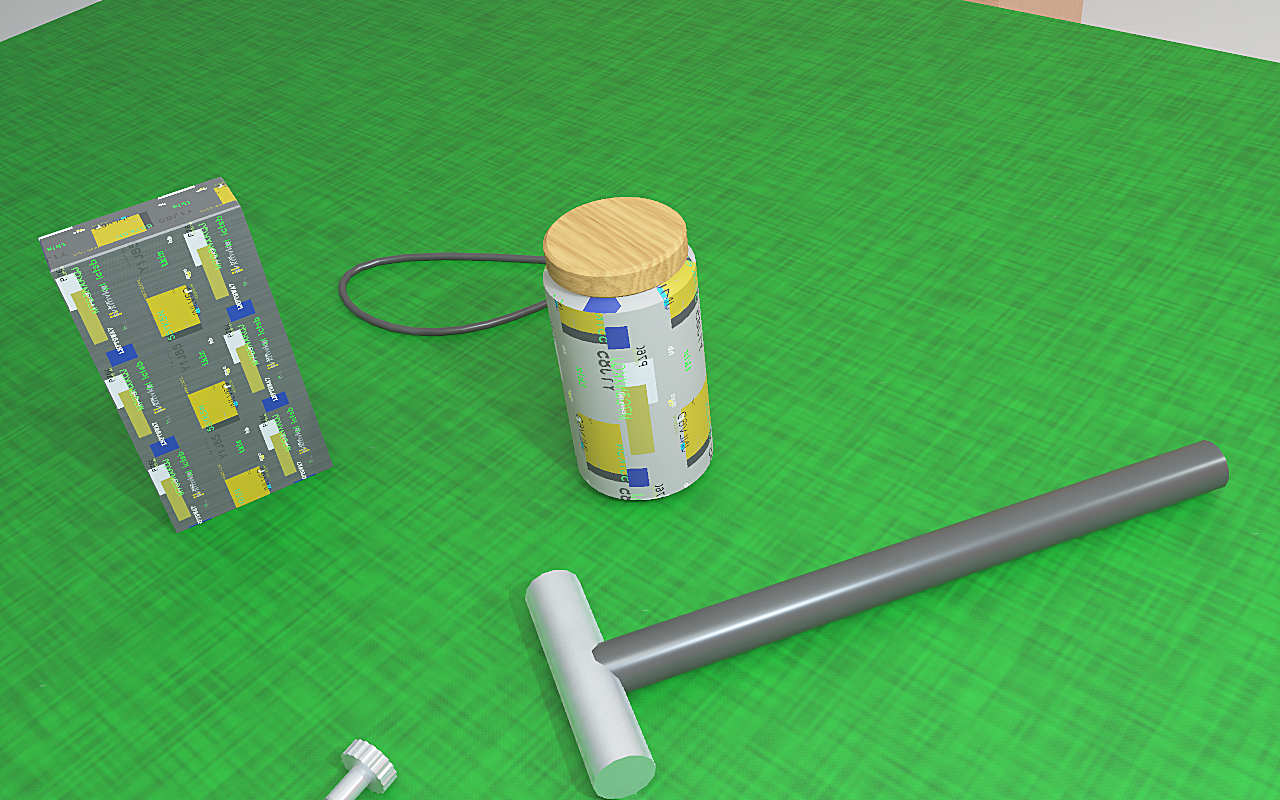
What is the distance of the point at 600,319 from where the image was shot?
1.877 feet

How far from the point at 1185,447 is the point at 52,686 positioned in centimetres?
55.6

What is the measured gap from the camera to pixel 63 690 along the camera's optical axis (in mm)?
594

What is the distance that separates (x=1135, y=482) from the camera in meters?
0.590

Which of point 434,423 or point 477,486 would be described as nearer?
point 477,486

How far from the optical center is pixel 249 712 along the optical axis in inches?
22.54

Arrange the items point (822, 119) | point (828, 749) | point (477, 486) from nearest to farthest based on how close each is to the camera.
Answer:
1. point (828, 749)
2. point (477, 486)
3. point (822, 119)

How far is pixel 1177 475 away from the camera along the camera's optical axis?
59.3 cm

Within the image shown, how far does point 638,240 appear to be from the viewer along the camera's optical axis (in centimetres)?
57.6

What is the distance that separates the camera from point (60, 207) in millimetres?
974

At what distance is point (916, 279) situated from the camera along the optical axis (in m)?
0.778

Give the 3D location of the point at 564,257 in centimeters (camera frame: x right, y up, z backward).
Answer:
(-3.5, 6.5, -57.2)

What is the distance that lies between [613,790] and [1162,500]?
29.3 centimetres

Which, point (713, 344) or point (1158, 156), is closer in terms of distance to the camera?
point (713, 344)

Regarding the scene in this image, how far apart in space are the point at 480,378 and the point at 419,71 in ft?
1.501

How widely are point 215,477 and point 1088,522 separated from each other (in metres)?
0.442

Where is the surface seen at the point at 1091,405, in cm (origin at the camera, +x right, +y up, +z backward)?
(24.2, -0.3, -67.1)
